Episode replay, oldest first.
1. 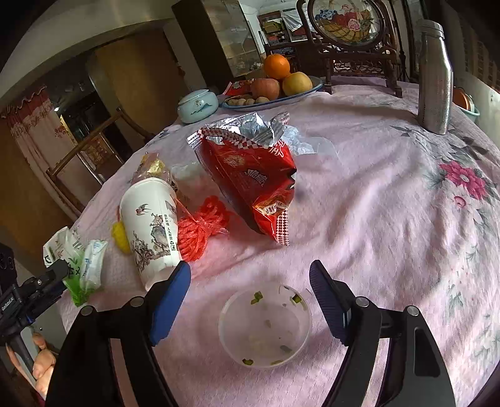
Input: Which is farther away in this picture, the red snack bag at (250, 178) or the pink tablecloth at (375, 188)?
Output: pink tablecloth
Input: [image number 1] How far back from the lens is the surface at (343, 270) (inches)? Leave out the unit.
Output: 5.1
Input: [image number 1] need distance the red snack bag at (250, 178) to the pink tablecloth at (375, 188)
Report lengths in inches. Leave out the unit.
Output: 5.1
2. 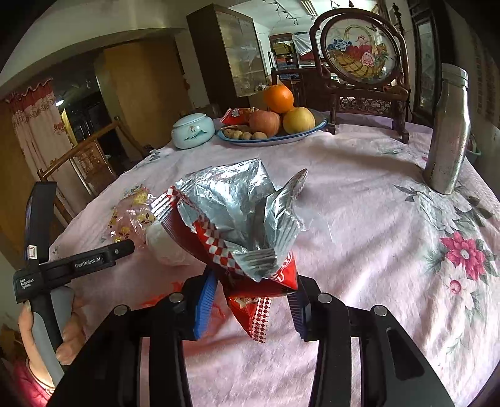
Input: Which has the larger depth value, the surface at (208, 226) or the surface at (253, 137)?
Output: surface at (253, 137)
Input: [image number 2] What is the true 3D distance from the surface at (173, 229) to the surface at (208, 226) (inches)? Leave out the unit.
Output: 0.8
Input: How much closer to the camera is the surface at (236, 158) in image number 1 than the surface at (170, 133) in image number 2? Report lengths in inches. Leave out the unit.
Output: 75.2
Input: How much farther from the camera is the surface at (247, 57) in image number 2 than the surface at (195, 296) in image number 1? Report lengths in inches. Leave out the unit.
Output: 78.5
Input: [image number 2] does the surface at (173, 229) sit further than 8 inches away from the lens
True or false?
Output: false
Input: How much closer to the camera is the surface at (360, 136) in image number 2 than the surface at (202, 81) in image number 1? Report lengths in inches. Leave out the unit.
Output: 64.6
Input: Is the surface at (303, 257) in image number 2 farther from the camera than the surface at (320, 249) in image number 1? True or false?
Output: true
